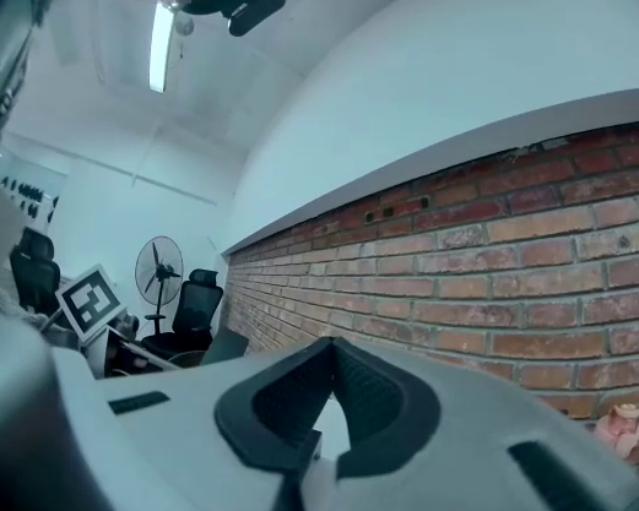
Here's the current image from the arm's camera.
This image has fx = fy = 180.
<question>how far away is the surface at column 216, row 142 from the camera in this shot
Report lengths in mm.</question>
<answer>That's 2512 mm.</answer>
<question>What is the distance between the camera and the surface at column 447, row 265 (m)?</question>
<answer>0.373 m, roughly.</answer>
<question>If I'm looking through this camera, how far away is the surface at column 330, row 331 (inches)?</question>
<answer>Estimated at 24.7 in.</answer>
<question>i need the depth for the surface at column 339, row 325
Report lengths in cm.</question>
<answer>Looks like 60.2 cm.</answer>
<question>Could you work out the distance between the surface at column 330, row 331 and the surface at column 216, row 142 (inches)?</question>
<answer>Straight line: 129.4 in.</answer>
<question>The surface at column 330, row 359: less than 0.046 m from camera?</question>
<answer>no</answer>
